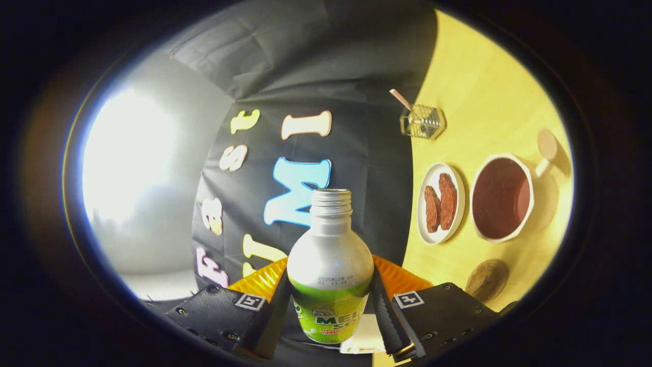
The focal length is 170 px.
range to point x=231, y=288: 7.2 centimeters
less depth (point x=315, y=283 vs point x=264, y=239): point x=315, y=283
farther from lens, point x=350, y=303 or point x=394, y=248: point x=394, y=248
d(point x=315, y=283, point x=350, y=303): 3.5 centimeters
